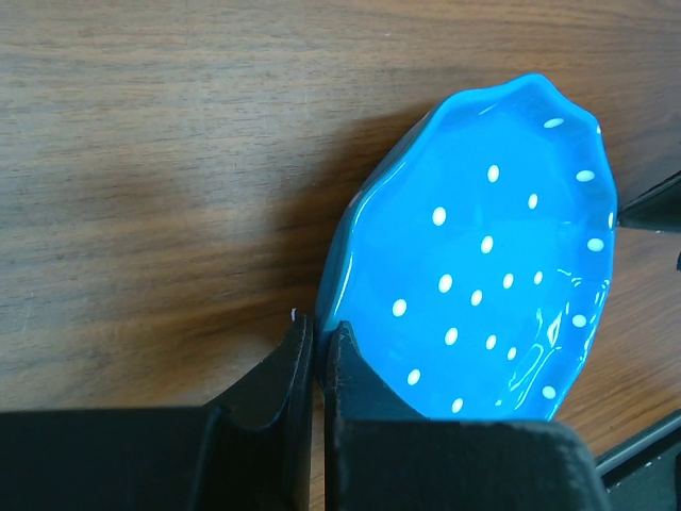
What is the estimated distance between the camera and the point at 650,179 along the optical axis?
27.9cm

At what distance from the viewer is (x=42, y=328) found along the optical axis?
0.14 m

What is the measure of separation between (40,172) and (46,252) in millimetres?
26

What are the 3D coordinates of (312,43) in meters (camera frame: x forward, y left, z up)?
(0.159, 0.014, 0.083)

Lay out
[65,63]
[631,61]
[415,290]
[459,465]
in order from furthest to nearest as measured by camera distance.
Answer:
[631,61], [415,290], [65,63], [459,465]

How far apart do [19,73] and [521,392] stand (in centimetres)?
26.5

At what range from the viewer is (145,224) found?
0.479 feet

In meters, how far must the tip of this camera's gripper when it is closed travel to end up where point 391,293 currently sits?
0.03

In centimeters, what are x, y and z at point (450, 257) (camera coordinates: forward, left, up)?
(18.6, -4.6, 0.1)

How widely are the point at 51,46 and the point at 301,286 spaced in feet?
0.38

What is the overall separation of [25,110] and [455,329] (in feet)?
0.61

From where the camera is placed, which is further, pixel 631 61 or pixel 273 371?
pixel 631 61

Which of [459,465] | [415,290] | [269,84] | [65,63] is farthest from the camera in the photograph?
[415,290]

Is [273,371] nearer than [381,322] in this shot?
Yes

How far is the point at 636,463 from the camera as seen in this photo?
1.172 feet

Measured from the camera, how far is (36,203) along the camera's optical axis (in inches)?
5.15

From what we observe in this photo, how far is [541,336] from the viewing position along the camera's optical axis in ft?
0.78

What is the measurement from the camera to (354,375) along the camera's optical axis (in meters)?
0.09

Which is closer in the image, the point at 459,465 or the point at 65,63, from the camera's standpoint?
the point at 459,465

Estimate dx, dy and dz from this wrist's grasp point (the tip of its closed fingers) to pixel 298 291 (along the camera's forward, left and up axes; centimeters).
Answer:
(3.0, 1.3, 1.1)

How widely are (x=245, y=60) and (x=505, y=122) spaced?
11.0 centimetres

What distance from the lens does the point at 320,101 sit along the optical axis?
0.543 ft

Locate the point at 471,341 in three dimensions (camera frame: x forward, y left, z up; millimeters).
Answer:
(208, -63, -41)

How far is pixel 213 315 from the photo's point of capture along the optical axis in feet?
0.54

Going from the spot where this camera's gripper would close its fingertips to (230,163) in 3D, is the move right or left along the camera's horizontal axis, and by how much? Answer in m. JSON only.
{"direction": "left", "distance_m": 0.036}

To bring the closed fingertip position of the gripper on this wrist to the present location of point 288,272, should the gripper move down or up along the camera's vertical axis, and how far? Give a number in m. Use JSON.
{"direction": "up", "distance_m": 0.019}

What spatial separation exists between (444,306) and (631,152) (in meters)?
0.18
